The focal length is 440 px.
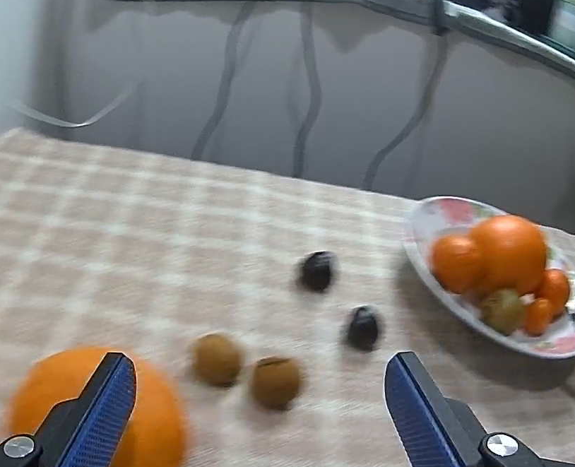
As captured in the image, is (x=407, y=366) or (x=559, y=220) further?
(x=559, y=220)

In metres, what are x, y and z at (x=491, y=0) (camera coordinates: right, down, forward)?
(0.614, -0.689, 1.050)

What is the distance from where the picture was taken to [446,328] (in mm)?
284

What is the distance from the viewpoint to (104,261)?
259mm

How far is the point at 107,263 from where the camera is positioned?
257mm

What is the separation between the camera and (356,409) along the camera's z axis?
0.217 m

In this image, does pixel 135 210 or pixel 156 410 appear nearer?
pixel 156 410

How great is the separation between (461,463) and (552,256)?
0.341 metres

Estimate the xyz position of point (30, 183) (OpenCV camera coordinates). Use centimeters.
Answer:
(-20.3, -4.2, 30.1)

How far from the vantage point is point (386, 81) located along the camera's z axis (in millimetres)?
525

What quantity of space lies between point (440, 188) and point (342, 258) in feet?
1.215

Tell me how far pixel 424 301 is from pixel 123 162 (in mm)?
271

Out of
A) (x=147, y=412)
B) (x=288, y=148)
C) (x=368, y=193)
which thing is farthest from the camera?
(x=288, y=148)

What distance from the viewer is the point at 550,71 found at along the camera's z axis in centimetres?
50.7

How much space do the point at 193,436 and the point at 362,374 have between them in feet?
0.339

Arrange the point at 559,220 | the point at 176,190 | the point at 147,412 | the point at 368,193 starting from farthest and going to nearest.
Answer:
the point at 559,220
the point at 368,193
the point at 176,190
the point at 147,412

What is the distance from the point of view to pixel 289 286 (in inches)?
11.12

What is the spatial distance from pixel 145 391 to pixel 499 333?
22.7cm

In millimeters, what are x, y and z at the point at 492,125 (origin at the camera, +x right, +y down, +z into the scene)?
(296, -156, 562)

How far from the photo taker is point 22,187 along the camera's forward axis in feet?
0.969

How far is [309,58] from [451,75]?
0.620ft

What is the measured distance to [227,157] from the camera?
58.3 cm

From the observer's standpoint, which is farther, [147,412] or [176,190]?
[176,190]
